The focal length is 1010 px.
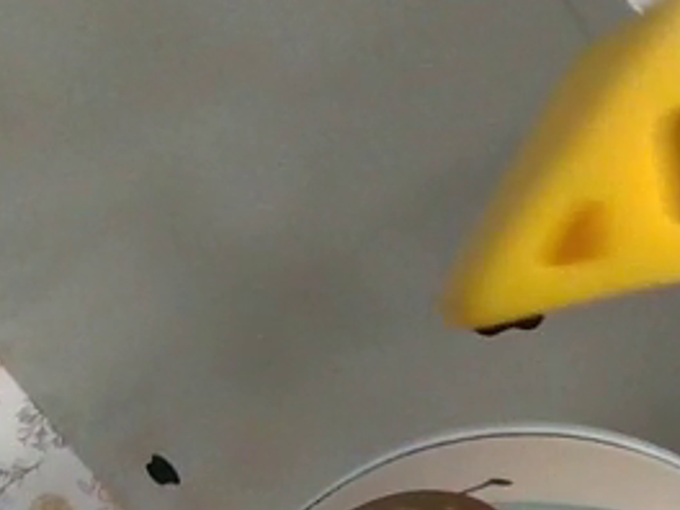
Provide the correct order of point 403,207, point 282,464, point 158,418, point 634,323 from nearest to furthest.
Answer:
point 634,323, point 403,207, point 282,464, point 158,418

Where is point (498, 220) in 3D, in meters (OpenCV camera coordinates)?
(0.015, -0.003, 0.094)

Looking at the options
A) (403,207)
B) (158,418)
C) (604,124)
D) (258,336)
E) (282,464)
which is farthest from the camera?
(158,418)

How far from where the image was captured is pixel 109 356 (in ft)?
1.148

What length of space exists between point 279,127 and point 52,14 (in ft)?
0.236

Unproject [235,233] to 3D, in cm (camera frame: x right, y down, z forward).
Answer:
(-2.4, -0.5, 25.6)

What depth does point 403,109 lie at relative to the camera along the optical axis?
19.6cm

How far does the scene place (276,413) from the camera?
0.291 m

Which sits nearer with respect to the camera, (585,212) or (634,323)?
(585,212)

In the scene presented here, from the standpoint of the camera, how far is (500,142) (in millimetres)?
184

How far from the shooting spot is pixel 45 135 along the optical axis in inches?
11.63

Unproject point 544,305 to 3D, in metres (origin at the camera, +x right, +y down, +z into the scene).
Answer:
(0.019, 0.004, 0.090)

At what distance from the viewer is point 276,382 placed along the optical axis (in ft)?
0.922

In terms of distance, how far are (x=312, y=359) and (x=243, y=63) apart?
0.078m

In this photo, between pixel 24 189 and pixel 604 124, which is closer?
pixel 604 124

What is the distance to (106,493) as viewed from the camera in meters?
0.441

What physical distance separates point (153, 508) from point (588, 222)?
351 mm

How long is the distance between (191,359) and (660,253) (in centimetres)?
23.7

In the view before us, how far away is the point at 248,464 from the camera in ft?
1.060

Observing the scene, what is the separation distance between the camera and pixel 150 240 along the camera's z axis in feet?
0.945

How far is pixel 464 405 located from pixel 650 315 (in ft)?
0.206

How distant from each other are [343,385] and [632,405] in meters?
0.088

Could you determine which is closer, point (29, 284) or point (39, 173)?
point (39, 173)
